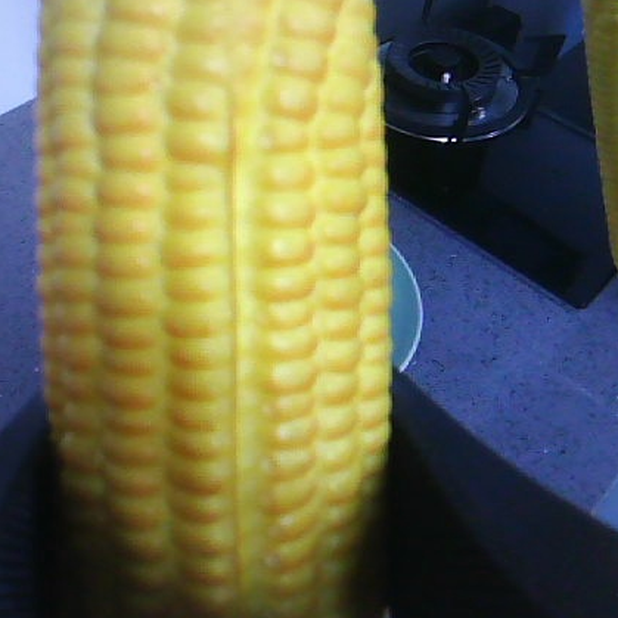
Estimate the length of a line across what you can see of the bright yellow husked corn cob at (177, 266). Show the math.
Actual span ≈ 4.6 cm
Opposite edges: (40, 266), (390, 266)
Apparent span = 390 - 40 = 350 px
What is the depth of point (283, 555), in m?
0.07
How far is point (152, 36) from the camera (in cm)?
8.3
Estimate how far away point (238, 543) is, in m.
0.09
